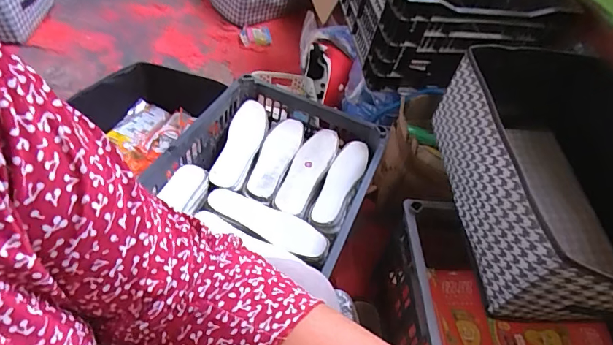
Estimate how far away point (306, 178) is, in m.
0.817
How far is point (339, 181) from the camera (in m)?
0.791
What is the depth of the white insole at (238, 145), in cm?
84.3
